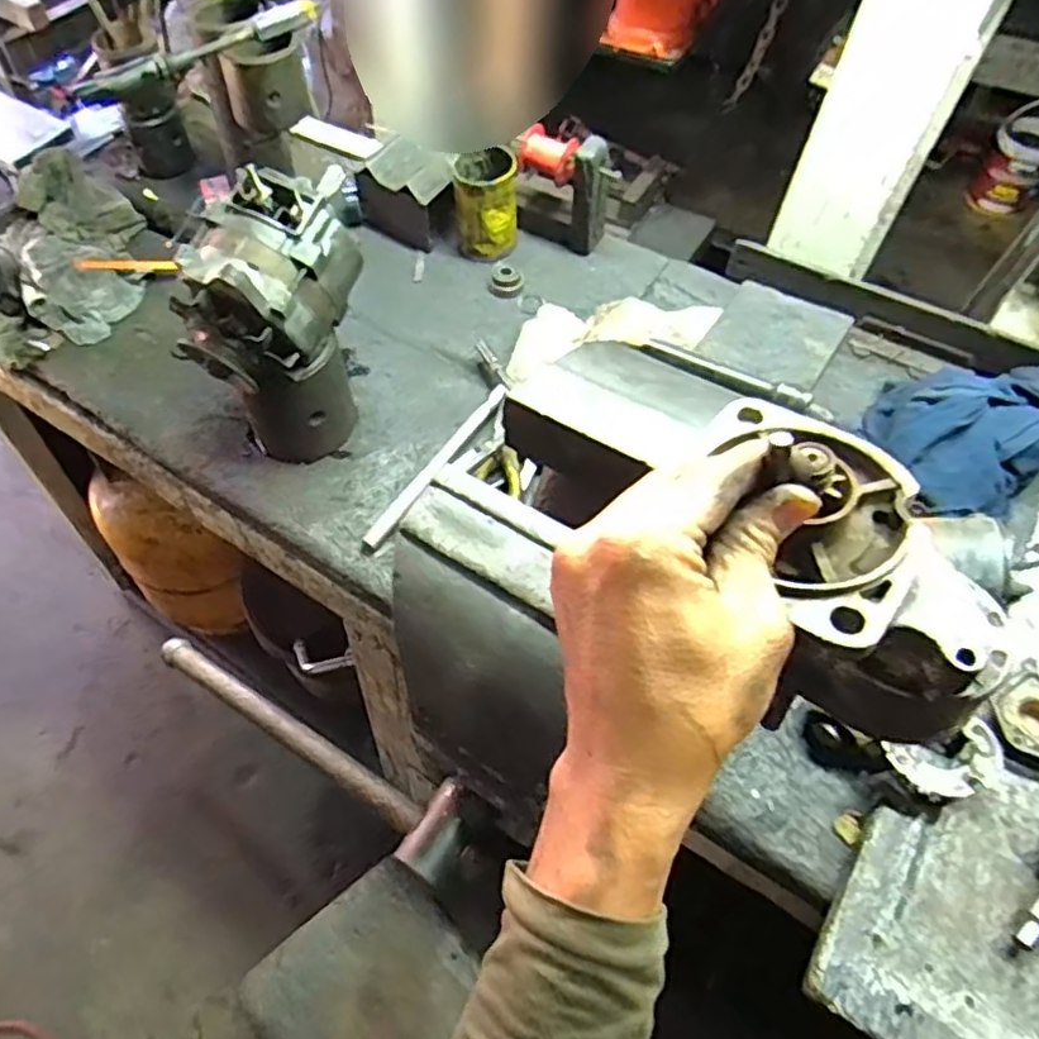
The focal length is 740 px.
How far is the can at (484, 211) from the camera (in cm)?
91.5
